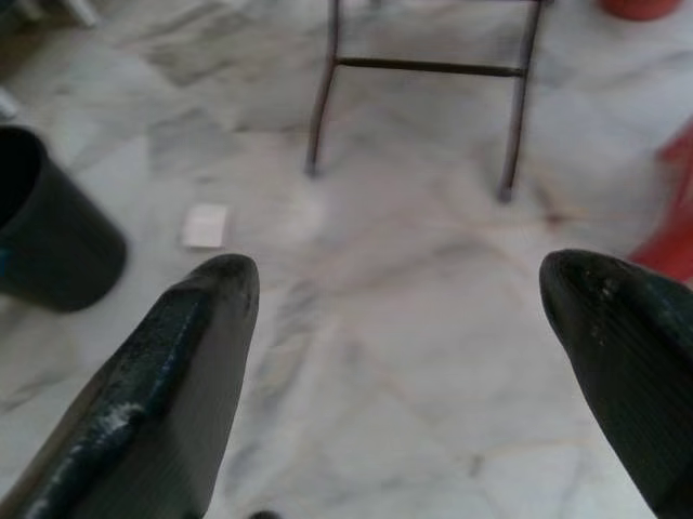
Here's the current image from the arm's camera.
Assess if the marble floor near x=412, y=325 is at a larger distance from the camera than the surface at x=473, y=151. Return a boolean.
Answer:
false
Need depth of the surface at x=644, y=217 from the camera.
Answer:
81.9 cm
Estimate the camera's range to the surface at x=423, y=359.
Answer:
76.4 cm
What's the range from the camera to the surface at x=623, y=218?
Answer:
82.3 cm
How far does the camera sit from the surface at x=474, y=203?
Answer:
86.8 cm
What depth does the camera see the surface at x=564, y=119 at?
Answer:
92.0 cm
